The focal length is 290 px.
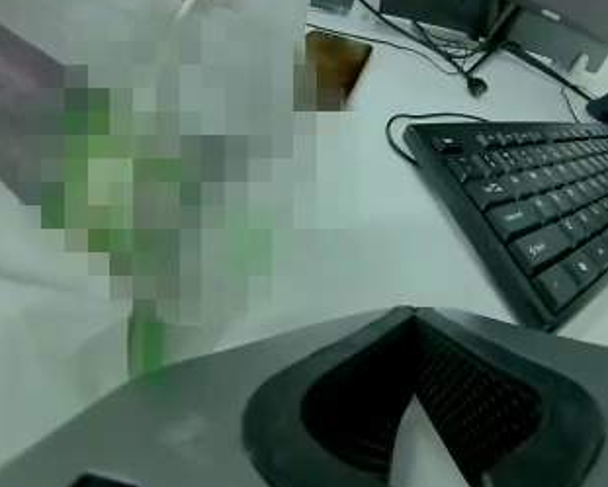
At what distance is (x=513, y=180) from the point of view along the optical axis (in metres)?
0.14

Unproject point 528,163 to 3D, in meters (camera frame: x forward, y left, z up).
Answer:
(0.144, -0.138, 0.045)

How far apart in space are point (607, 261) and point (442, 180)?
10.5 cm

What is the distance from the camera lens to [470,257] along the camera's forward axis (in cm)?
13.4

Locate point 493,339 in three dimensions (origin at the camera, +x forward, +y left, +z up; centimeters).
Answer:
(7.4, -5.1, -3.1)

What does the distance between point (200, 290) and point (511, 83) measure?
1.383ft

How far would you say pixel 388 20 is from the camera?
35.7 cm

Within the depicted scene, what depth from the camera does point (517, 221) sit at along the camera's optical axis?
0.393 ft

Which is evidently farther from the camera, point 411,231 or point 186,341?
point 411,231

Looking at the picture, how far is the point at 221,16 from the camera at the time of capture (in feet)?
0.25

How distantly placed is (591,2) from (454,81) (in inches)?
13.02

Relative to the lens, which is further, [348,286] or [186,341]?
[348,286]

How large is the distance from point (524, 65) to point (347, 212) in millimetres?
485

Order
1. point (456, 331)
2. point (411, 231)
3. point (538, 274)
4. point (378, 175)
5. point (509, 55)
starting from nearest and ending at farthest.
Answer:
point (456, 331)
point (538, 274)
point (411, 231)
point (378, 175)
point (509, 55)

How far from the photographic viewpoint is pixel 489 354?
0.222 ft

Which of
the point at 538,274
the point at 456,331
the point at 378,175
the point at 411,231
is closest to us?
the point at 456,331

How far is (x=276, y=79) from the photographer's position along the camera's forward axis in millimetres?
106

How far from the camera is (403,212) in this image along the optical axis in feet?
0.49

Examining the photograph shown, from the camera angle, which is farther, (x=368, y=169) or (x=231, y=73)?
(x=368, y=169)

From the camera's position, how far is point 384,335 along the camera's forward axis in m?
0.10

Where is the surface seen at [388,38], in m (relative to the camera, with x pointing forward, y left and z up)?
(0.325, -0.100, 0.276)

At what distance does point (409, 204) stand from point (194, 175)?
4.33 inches
